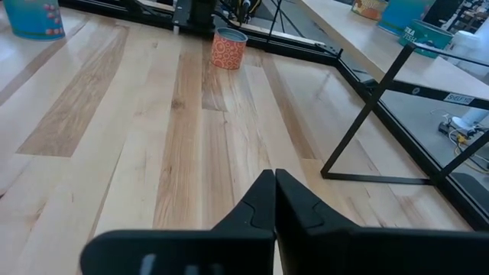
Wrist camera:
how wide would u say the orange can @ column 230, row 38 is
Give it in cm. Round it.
6 cm

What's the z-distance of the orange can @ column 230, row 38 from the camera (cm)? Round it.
48 cm

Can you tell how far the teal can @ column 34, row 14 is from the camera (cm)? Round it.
36 cm

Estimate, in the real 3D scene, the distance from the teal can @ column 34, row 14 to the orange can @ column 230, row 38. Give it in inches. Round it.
12 in

